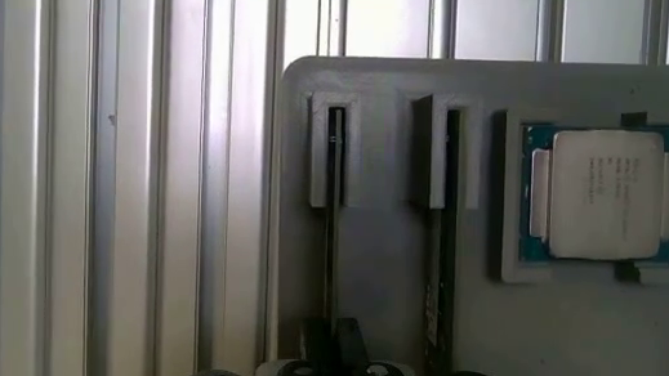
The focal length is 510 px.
Prompt: Does the square silver processor chip located at column 607, row 173 have a width larger than 0.7 inches?
Response: Yes

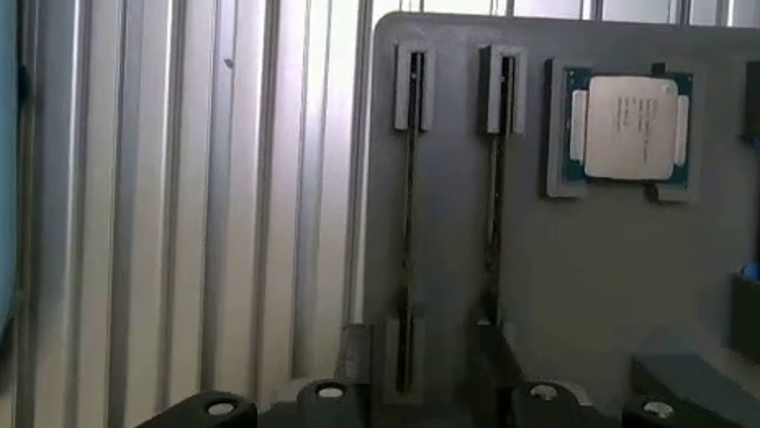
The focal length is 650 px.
Prompt: Does the square silver processor located at column 628, row 120 have a width larger than 2.7 inches?
Response: No

